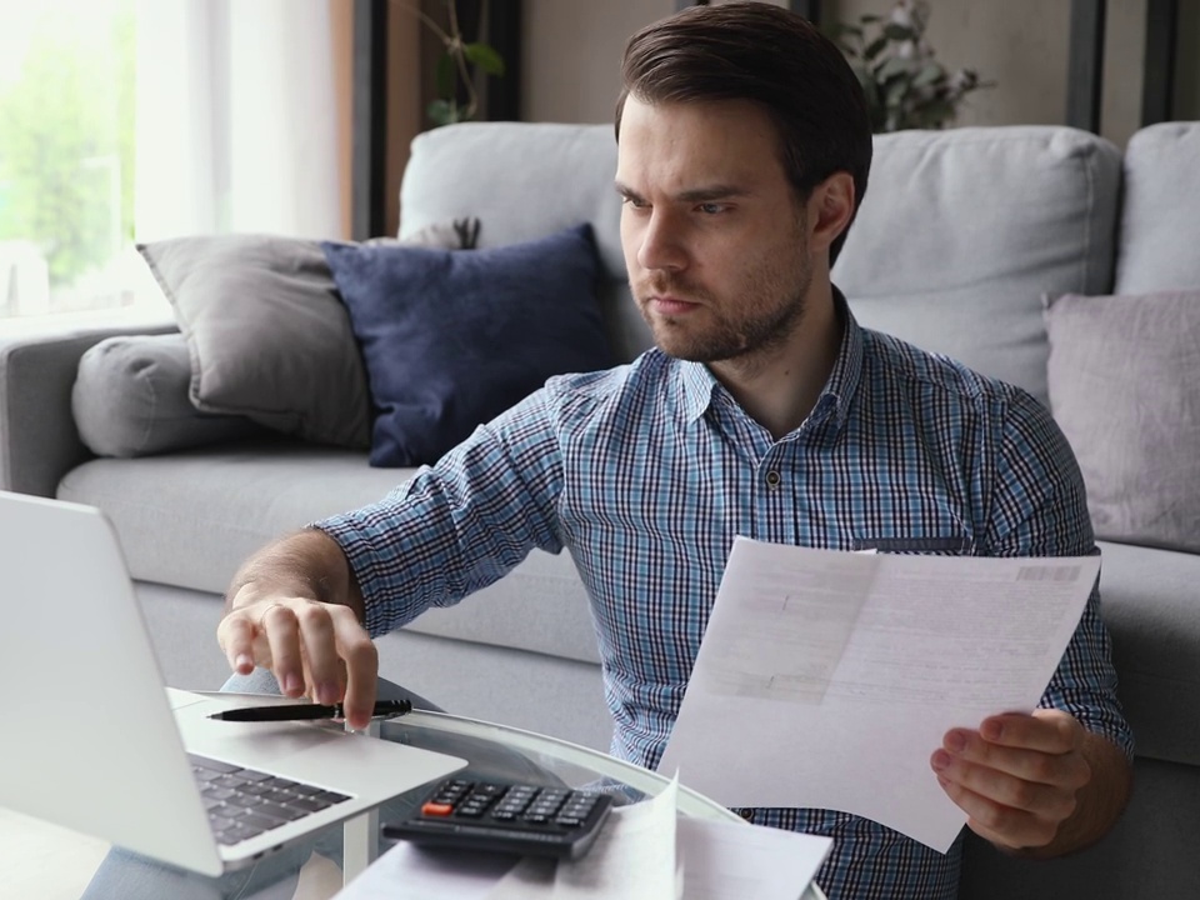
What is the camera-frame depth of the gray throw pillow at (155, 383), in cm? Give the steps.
Edge pixels: (94, 452), (260, 426)
True span across the line of sight: about 24.0 cm
Apparent span = sqrt((260 - 94)^2 + (452 - 426)^2) = 168 px
Focal length: about 1560 px
Depth = focal length * true span / apparent span = 1560 * 24.0 / 168 = 222.9 cm
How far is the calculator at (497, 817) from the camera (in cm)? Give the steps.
Edge pixels: (386, 825), (592, 842)
True span across the line of sight: about 10.6 cm
Apparent span = sqrt((592 - 386)^2 + (842 - 825)^2) = 207 px
Depth = focal length * true span / apparent span = 1560 * 10.6 / 207 = 79.9 cm
